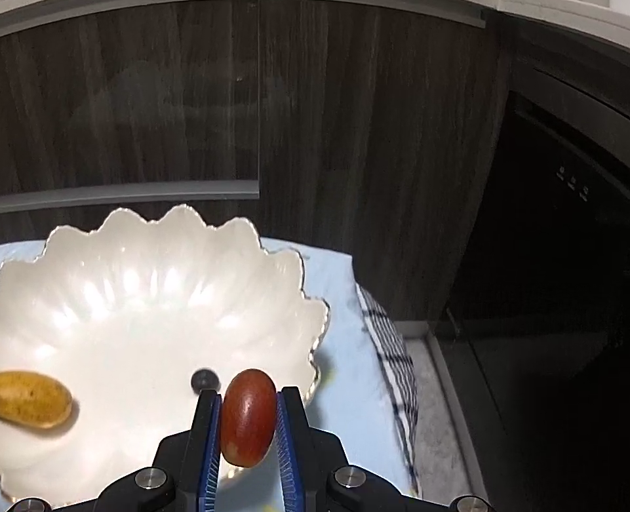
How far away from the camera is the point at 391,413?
0.271 meters

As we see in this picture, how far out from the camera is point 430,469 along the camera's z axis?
2.380ft

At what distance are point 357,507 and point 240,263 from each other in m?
0.289

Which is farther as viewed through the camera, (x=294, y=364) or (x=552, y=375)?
(x=552, y=375)

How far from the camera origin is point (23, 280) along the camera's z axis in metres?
0.288

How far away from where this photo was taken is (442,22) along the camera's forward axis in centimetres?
54.0

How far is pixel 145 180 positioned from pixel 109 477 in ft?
1.771

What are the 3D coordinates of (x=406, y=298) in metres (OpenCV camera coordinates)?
(0.203, 0.091, 0.881)

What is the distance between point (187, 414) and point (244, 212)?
1.594 ft

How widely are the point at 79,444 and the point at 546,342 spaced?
58.7 centimetres

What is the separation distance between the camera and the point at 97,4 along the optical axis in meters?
0.450

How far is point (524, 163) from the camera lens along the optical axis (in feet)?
1.835

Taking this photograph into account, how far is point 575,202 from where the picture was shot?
450mm

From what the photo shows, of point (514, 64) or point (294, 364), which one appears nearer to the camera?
point (294, 364)

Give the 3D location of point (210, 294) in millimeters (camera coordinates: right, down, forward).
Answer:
(-92, 33, 346)

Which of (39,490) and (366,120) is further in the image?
(366,120)

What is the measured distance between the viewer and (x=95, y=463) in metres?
0.214

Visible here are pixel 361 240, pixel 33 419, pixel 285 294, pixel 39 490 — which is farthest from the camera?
pixel 361 240

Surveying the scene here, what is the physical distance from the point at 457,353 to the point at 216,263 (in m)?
0.616

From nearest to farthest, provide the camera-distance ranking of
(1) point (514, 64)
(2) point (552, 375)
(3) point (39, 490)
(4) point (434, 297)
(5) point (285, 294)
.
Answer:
(3) point (39, 490)
(5) point (285, 294)
(2) point (552, 375)
(1) point (514, 64)
(4) point (434, 297)

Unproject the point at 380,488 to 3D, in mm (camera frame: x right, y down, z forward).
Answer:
(14, 45, 70)

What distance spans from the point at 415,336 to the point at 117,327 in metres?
0.777

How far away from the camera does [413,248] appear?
0.799m
